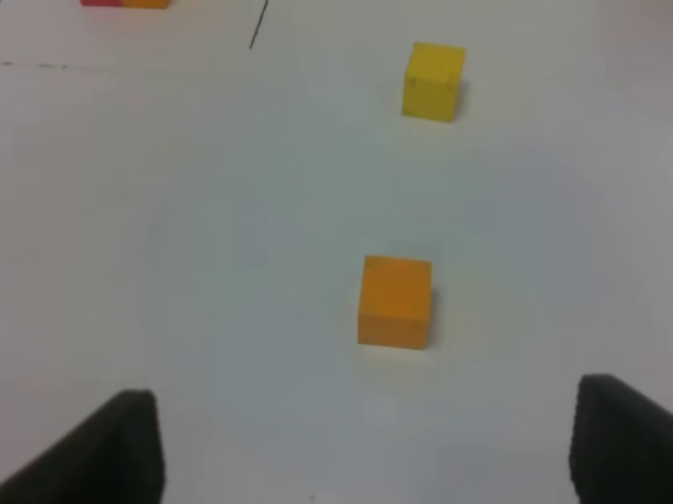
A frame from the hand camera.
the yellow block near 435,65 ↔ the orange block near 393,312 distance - 215 mm.
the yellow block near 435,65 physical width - 40 mm.
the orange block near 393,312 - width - 40 mm.
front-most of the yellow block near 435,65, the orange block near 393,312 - The orange block.
